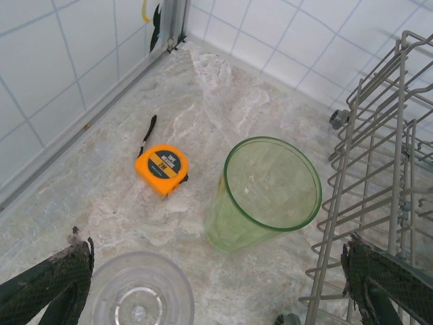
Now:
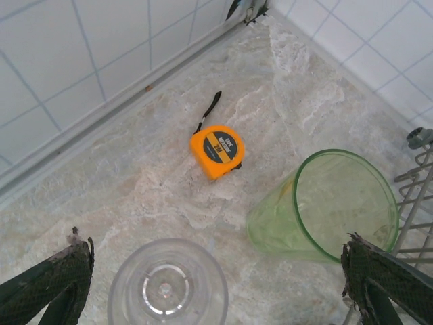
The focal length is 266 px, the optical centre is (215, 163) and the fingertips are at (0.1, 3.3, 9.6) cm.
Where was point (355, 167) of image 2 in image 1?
[280, 151]
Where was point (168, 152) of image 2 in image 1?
[116, 180]
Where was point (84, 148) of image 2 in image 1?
[28, 196]
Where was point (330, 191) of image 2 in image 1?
[264, 177]
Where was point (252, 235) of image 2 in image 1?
[211, 238]
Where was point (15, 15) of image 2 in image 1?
out of view
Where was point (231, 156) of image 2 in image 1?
[176, 170]
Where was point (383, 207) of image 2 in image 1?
[312, 182]
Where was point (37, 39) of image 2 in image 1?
out of view
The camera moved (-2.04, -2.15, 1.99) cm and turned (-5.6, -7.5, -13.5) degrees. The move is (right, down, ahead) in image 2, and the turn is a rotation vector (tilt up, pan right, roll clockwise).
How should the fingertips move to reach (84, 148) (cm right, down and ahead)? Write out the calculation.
Match in image 1: (28, 196)
Lens distortion: small
Without the rotation = (28, 196) rotated by (5.6, 7.5, 13.5) degrees = (76, 131)
Shift in y = 131 − 148 = -17 px
Pixels from centre = 131 − 163 = -32 px
Depth = (focal length × move down − pixels from centre × move ahead) ÷ shift = (266 × (-2.15) − (-32) × 1.99) ÷ (-17) = (-571.9 − (-63.68)) ÷ (-17) = -508.22 ÷ (-17) = 29.9 cm
Right of the camera ≈ -14.9 cm
Down from the camera ≈ -1.7 cm
From the fingertips = (right, down, depth) − fingertips = (-14.9, -1.7, 29.9) − (0.1, 3.3, 9.6) = (-15.0, -5.0, 20.3) cm
Would the fingertips close on that exact spot? no
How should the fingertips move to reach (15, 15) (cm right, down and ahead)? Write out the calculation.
Match in image 1: out of view, so can't triangulate
Depth ≈ 19.7 cm
Right of the camera ≈ -15.0 cm
Down from the camera ≈ -11.1 cm
From the fingertips = (right, down, depth) − fingertips = (-15.0, -11.1, 19.7) − (0.1, 3.3, 9.6) = (-15.1, -14.4, 10.1) cm
Would the fingertips close on that exact spot? no
